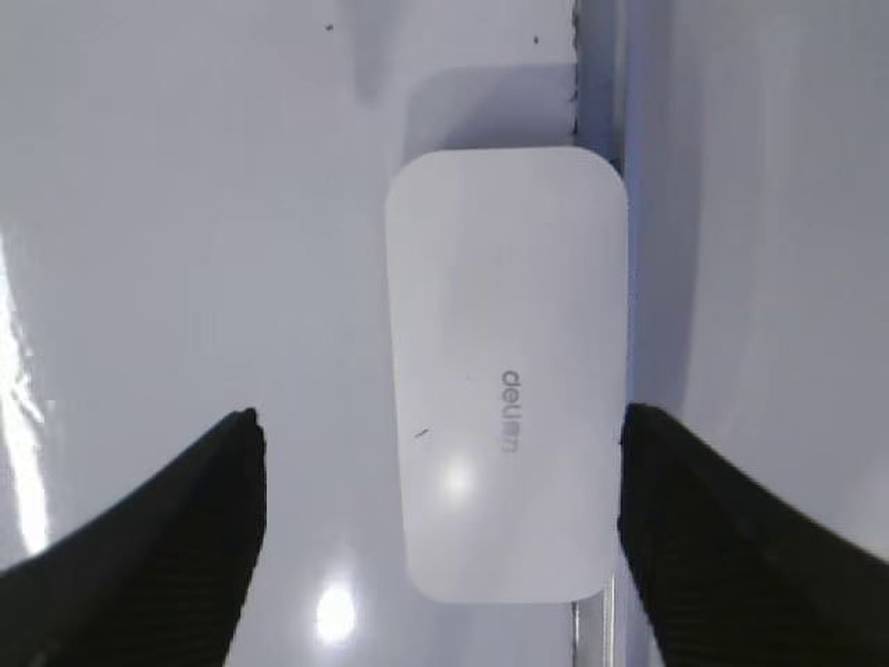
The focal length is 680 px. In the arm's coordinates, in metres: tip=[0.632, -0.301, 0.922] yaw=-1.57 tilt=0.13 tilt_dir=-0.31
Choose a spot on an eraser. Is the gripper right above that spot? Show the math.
Eraser: at (503, 377)
Going straight down, the gripper lands at: (427, 336)
Error right in the image ≈ 0.020 m
Error up in the image ≈ -0.011 m
Image right, in the arm's axes = (cos(yaw), sin(yaw)) = (cos(-1.57), sin(-1.57)) = (0.001, -1.000)
Image up, in the arm's axes = (-sin(yaw), cos(yaw)) = (1.000, 0.001)
Move = error right * image right + error up * image up = 0.020 * (0.001, -1.000) + (-0.011) * (1.000, 0.001) = (-0.011, -0.020) m
New position = tip + move = (0.632, -0.301) + (-0.011, -0.020) = (0.621, -0.321) m
Distance to move = sqrt((-0.011)^2 + (-0.020)^2) = 0.023 m
Lined up (within 0.02 m)? 0.023 >= 0.02, so no
